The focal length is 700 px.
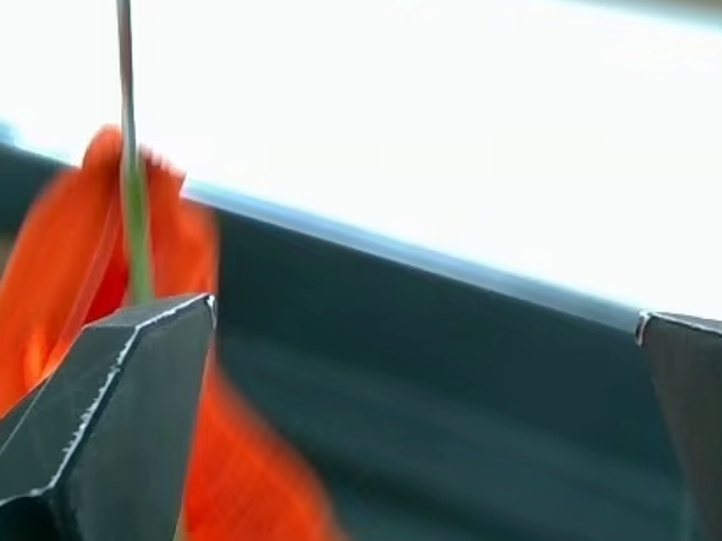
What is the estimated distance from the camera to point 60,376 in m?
0.071

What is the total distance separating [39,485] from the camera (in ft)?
0.190

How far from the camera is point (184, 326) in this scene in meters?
0.090

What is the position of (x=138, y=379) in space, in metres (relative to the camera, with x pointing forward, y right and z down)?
(0.074, -0.023, 0.012)

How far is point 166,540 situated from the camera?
0.081 metres

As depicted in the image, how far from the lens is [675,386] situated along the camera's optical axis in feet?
0.305

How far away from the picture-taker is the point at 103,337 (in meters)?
0.077

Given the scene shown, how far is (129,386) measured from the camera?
7.1 cm

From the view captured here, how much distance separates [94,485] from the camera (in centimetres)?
6.2

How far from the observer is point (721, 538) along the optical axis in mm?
83

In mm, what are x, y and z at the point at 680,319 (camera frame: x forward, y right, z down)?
(96, 44, 7)
